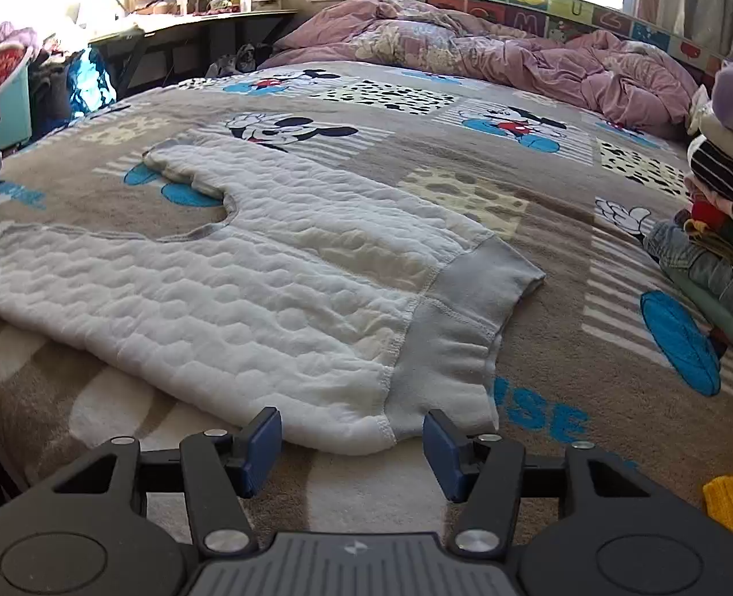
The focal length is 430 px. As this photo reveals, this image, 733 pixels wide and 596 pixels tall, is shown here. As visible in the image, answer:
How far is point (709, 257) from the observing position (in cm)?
31.8

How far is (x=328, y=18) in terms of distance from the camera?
150.5cm

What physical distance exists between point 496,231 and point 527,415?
0.222 m

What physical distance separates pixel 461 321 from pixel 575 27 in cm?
169.3

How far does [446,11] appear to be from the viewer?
141.9 centimetres

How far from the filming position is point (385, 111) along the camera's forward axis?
0.749m

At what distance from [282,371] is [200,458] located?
0.499ft

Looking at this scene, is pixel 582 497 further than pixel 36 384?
No

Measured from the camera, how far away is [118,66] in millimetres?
1355

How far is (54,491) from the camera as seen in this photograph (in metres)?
0.057

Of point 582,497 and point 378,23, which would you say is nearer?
point 582,497

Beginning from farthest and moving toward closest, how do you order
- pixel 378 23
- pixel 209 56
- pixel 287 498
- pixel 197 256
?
pixel 209 56
pixel 378 23
pixel 197 256
pixel 287 498

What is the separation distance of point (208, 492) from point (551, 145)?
0.792 meters

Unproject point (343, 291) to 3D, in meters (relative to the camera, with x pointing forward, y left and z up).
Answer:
(0.284, 0.015, 0.004)

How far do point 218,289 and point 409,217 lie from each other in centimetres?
18.3

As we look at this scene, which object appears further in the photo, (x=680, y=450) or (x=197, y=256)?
(x=197, y=256)

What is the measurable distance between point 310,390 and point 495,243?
216 millimetres

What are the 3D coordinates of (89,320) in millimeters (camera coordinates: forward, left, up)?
(245, 187, -13)

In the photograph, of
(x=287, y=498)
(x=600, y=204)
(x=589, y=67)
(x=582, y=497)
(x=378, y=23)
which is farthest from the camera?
(x=378, y=23)

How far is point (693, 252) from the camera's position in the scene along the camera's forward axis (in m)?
0.332

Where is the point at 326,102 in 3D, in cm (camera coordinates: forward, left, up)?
(80.5, 7.8, 40.0)

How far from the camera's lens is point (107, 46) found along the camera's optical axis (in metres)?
1.267

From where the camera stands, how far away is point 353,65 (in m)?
1.259
